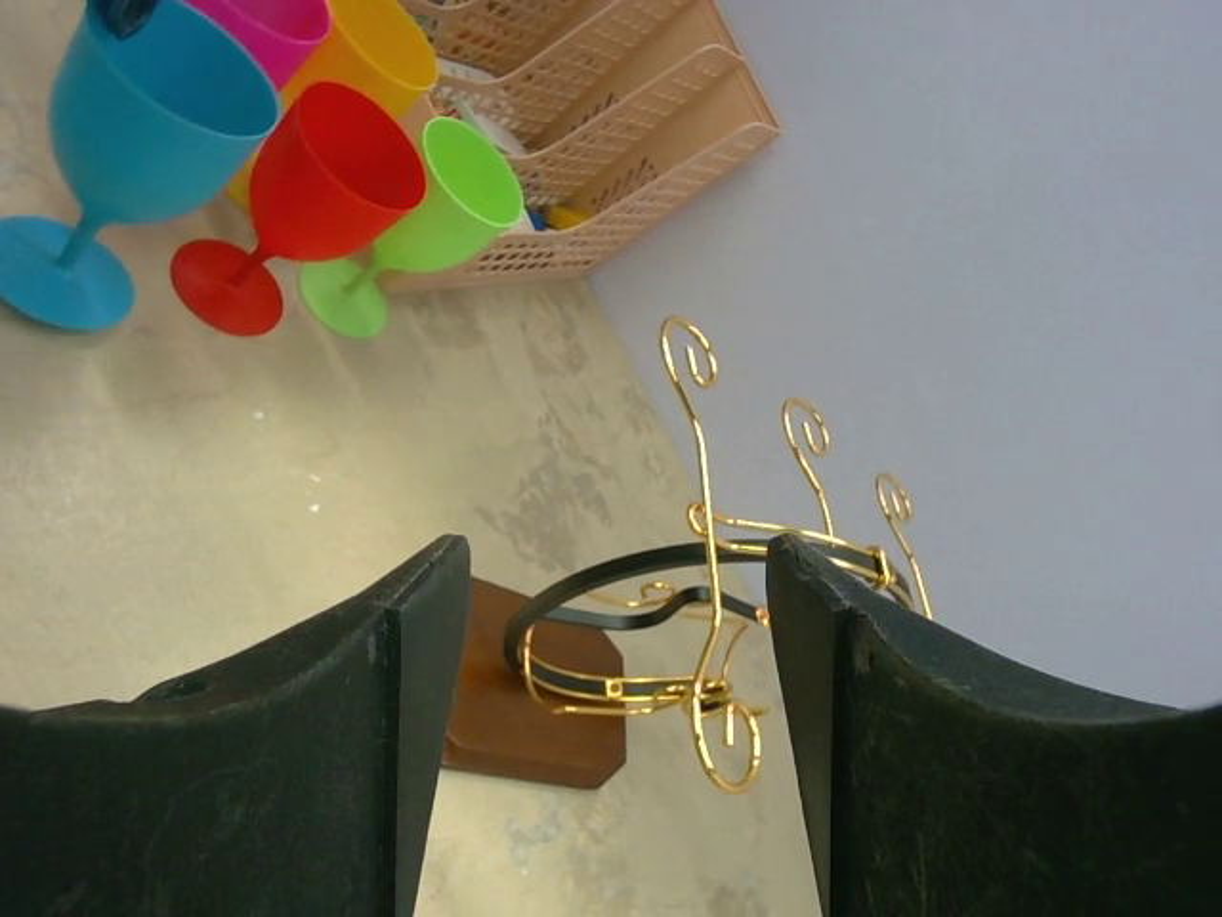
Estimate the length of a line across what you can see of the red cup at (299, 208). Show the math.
True span ≈ 18.3 cm
Edges: (195, 313), (391, 117)
Span in pixels = √((391 - 195)² + (313 - 117)²) = 277 px
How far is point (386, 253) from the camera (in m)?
0.525
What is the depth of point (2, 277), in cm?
39.3
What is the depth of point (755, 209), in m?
0.777
